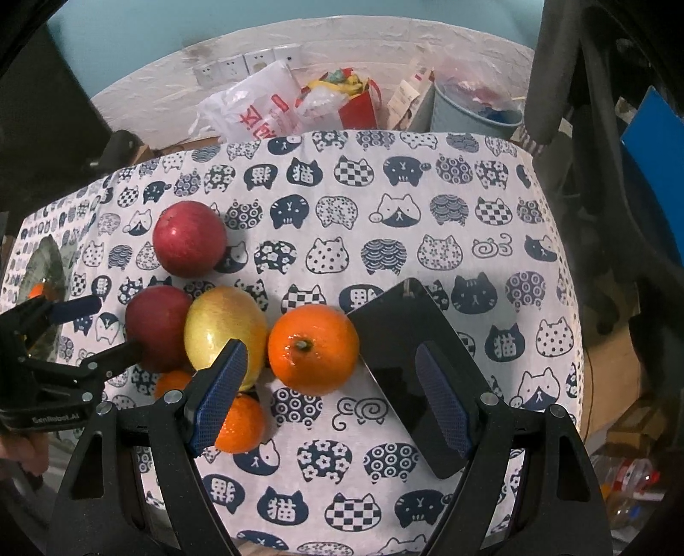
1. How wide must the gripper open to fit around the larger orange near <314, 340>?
Approx. 59 mm.
